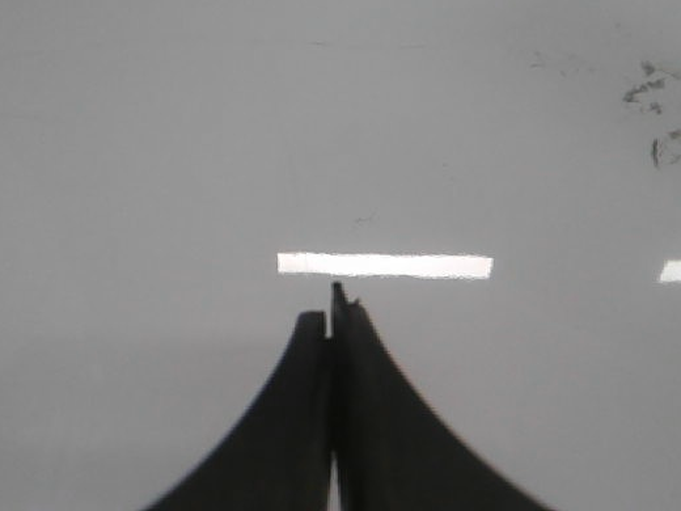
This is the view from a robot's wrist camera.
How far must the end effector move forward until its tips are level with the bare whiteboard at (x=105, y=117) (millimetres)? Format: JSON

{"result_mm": 243}

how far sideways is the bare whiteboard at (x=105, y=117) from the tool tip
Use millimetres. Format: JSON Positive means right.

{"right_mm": -123}

